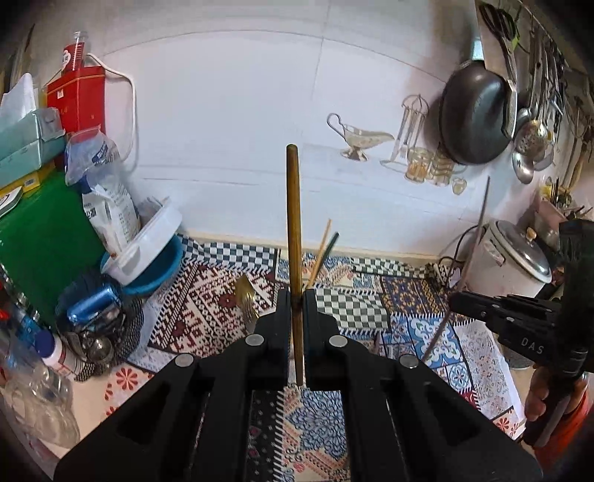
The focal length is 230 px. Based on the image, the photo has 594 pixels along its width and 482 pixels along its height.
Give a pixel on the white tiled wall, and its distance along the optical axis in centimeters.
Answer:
(241,111), 33.6 centimeters

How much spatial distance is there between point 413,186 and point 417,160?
5.8cm

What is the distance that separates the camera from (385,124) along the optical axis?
1.165 ft

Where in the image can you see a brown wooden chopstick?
[293, 222]

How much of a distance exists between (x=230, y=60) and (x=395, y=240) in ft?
1.702

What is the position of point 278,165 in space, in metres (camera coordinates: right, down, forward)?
(-0.035, -0.134, 0.402)

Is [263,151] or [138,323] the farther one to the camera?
[263,151]

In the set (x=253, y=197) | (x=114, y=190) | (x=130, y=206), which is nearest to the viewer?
(x=114, y=190)

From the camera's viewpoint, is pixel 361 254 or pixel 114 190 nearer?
pixel 114 190

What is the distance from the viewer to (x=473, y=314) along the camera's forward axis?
14.4cm

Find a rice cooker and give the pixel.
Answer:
[509, 260]

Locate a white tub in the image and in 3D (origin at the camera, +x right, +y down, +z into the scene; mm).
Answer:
(149, 236), at (-219, -3, 287)

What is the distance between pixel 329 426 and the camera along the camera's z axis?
0.803 ft

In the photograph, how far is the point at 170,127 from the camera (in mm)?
337

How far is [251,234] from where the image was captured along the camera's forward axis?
49.3 centimetres

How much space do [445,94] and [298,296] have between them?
0.404m

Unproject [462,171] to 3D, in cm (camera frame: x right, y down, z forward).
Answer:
(37.8, -15.6, 40.5)

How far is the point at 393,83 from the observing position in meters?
0.306

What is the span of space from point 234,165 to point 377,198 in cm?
29.4

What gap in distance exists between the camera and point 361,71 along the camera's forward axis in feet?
0.970

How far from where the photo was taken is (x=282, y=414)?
25.5cm

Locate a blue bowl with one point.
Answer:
(155, 274)

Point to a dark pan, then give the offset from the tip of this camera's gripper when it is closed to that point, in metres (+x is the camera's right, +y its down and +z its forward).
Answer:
[476, 119], offset (0.315, -0.246, 0.136)
